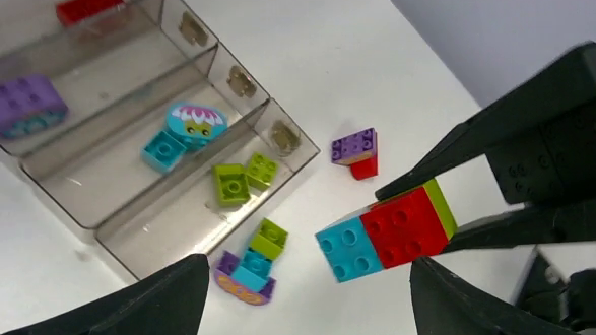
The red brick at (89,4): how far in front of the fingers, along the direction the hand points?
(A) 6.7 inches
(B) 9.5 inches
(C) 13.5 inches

(C) 13.5 inches

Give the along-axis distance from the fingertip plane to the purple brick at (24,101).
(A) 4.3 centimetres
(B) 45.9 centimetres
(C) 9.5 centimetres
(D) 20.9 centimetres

(D) 20.9 centimetres

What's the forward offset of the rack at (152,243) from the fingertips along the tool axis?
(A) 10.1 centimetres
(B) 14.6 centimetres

(B) 14.6 centimetres

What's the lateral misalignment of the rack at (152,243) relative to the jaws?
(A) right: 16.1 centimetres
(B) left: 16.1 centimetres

(B) left: 16.1 centimetres

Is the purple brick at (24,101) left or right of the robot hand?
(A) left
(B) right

(A) left

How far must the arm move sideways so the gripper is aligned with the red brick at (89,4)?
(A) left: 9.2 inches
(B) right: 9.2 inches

(A) left: 9.2 inches

